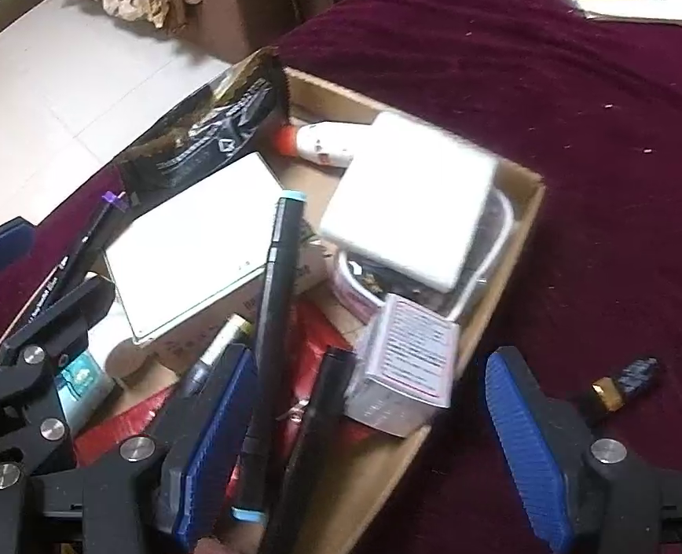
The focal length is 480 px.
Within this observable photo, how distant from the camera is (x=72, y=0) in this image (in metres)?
2.032

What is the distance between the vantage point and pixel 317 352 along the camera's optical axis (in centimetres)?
21.9

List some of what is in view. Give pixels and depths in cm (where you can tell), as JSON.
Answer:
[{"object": "light blue cap", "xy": [273, 339], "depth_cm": 19.7}, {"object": "cardboard box", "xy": [523, 189], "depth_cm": 24.9}, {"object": "small clear case", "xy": [405, 361]}]

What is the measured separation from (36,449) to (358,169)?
0.188 metres

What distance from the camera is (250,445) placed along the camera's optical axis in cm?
18.1

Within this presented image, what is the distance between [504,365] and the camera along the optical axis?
108 mm

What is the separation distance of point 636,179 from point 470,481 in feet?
0.747

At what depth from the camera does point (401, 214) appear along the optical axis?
22.8 cm

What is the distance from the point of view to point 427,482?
21.5 centimetres

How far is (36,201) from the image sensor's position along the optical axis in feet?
4.479

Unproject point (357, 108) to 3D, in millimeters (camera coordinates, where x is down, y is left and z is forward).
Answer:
(-104, -10, 286)

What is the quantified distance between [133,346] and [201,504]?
0.577 feet

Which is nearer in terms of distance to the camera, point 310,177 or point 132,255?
point 132,255

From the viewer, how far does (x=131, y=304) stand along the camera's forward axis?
0.713 ft

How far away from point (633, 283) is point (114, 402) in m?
0.304

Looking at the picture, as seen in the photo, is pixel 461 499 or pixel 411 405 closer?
pixel 411 405

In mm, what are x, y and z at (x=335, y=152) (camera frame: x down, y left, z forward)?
(-74, 3, 280)

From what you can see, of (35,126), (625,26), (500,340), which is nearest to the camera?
(500,340)
